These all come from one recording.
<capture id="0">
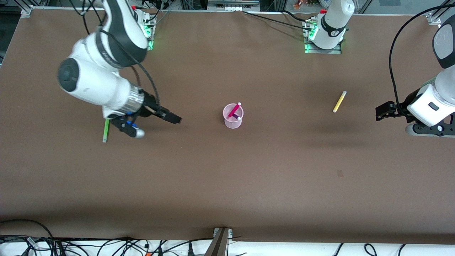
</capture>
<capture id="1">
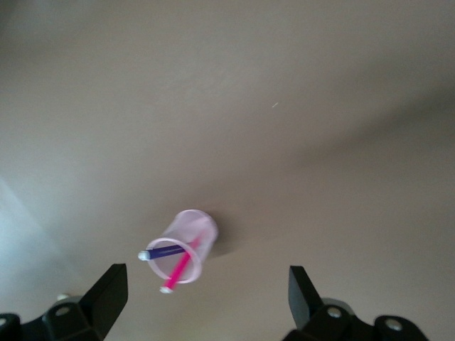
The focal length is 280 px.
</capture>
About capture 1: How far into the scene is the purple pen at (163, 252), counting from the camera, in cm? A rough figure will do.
44 centimeters
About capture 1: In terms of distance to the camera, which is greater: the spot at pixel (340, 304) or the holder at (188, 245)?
the spot at pixel (340, 304)
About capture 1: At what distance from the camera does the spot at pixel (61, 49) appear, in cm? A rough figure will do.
47 centimeters
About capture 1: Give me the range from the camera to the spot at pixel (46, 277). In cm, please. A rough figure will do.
75 centimeters
